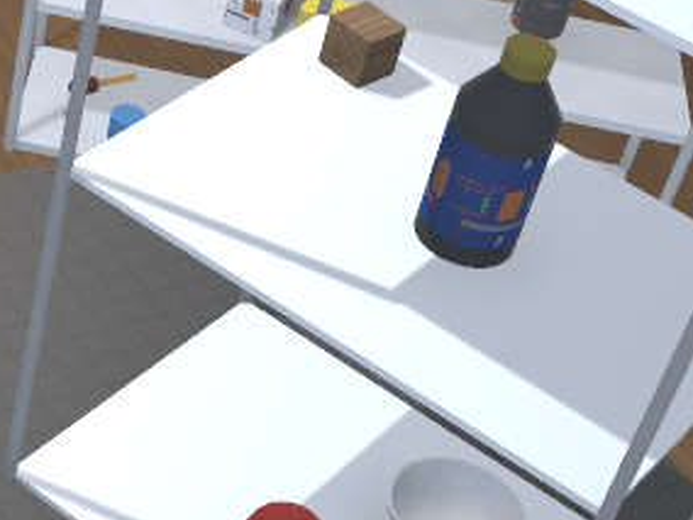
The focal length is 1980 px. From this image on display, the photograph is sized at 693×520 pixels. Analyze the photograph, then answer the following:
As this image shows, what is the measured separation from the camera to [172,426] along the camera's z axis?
1443 millimetres

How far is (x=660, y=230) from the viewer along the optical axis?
1.298m

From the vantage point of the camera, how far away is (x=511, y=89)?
1161 mm

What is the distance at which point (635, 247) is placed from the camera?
127.7 centimetres

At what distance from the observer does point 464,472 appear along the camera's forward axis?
144.6 cm
